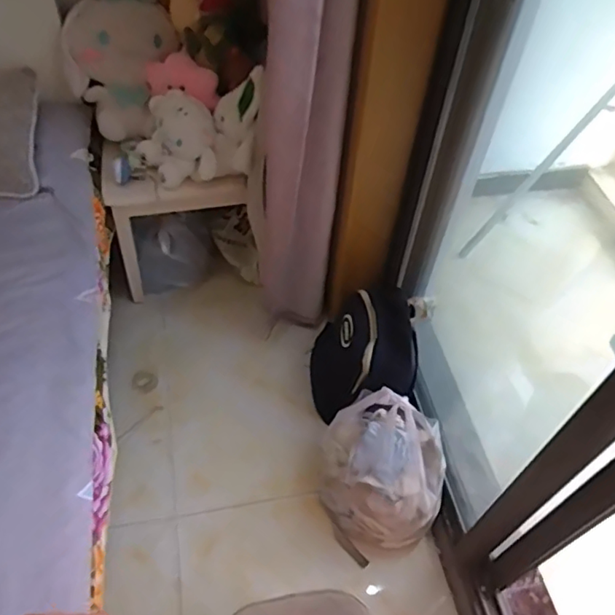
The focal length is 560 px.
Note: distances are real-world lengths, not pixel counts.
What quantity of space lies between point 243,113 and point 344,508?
929 millimetres

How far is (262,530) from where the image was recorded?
1.333 metres

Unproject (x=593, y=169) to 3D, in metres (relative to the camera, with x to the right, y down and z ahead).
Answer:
(0.973, -0.467, 1.954)

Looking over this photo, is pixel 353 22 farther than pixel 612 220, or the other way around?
pixel 612 220

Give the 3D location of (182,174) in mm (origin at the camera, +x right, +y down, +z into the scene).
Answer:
(-307, -325, 1385)

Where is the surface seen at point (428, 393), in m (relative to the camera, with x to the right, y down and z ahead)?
(0.289, 0.207, 1.333)

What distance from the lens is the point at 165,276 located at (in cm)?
175.5

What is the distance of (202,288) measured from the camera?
5.588ft

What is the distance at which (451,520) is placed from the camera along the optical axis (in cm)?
121.9

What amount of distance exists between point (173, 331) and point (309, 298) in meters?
0.412

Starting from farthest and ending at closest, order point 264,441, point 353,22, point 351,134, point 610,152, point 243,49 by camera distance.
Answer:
point 610,152, point 264,441, point 243,49, point 351,134, point 353,22

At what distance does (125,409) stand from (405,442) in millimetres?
730

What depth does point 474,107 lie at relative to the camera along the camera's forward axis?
3.285 feet

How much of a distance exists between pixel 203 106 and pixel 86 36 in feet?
0.922

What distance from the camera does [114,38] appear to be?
1.246m

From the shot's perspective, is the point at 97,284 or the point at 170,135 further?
the point at 170,135

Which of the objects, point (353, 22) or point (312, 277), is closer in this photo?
point (353, 22)

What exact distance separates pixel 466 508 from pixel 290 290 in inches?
27.55

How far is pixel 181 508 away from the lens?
133.1 centimetres

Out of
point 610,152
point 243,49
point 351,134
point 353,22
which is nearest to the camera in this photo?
point 353,22

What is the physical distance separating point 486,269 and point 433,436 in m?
0.858

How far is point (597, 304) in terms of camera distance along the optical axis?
188.9 centimetres

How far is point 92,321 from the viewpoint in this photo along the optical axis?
1124 mm
